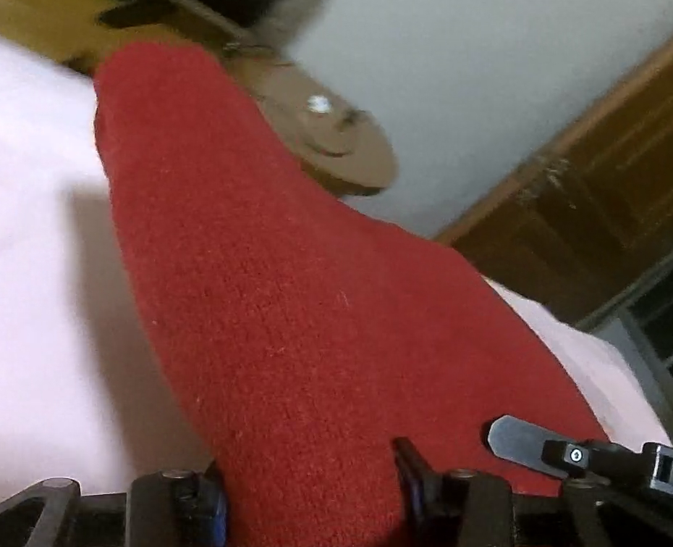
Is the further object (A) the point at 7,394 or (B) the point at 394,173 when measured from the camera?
(B) the point at 394,173

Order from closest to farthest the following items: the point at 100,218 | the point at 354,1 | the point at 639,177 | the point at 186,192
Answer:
the point at 186,192, the point at 100,218, the point at 354,1, the point at 639,177

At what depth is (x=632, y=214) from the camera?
5.355 feet

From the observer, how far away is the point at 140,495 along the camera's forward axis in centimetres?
8.8

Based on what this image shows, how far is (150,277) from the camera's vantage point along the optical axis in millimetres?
130

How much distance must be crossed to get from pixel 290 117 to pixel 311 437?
2.793 feet

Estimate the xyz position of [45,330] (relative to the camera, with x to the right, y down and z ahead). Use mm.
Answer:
(-121, 22, 203)

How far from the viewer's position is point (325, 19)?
1.07 metres

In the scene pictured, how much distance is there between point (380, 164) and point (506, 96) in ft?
1.65

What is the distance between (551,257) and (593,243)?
16.5 cm

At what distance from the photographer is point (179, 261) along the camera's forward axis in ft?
0.42

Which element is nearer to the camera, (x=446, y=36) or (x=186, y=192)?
(x=186, y=192)

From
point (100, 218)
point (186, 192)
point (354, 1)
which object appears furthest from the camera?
point (354, 1)

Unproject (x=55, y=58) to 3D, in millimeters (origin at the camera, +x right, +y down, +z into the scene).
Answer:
(-312, -249, 519)

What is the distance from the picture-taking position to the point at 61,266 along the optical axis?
0.23 metres

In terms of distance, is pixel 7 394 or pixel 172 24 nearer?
pixel 7 394

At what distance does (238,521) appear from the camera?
0.10 metres

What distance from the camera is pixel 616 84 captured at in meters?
1.38

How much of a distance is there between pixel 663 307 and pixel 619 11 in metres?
2.42

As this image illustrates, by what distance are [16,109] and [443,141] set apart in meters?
1.27

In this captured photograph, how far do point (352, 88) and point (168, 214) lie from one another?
3.854 feet

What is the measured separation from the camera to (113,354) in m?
0.22

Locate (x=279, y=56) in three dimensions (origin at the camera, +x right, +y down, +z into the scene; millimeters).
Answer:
(-116, -460, 1080)
